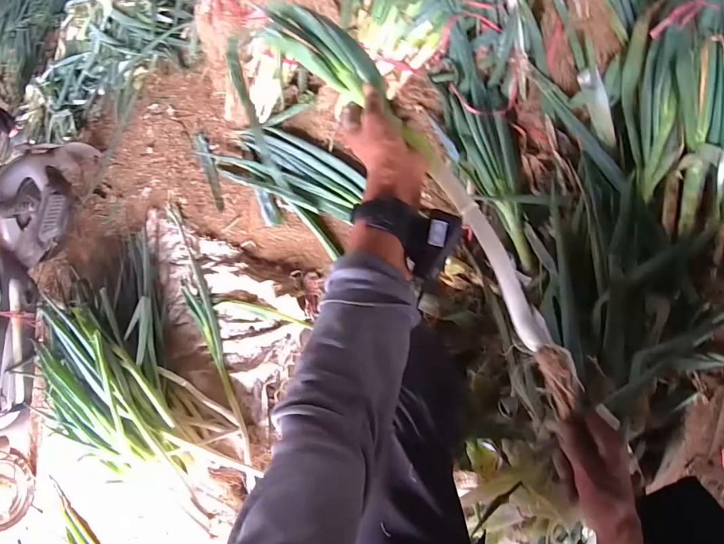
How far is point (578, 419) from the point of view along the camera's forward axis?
1.200 ft

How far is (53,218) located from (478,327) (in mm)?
1195

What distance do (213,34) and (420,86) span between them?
59.2cm

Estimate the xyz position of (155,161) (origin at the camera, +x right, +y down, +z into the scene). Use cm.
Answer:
(-64.3, -36.6, 118.9)

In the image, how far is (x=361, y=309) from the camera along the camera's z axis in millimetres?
358

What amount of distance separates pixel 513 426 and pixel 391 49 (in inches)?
32.76

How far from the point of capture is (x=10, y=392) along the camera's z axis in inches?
33.37

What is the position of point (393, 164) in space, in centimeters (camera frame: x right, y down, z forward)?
(3.6, -11.0, 42.4)

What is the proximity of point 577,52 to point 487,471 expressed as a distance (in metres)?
0.798

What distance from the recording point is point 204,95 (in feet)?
4.027

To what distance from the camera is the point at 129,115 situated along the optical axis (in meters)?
1.275

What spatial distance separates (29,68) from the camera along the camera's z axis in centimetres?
166.0

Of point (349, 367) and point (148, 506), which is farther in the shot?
point (148, 506)

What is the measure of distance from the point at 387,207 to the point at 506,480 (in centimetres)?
47.0

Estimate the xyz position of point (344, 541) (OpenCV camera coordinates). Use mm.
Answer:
(0, 161, 217)

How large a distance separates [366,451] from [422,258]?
190mm

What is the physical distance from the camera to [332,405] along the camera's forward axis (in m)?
0.312

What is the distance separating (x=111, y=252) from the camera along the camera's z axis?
3.680ft

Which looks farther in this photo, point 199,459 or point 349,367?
point 199,459

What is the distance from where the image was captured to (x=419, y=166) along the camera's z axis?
444mm
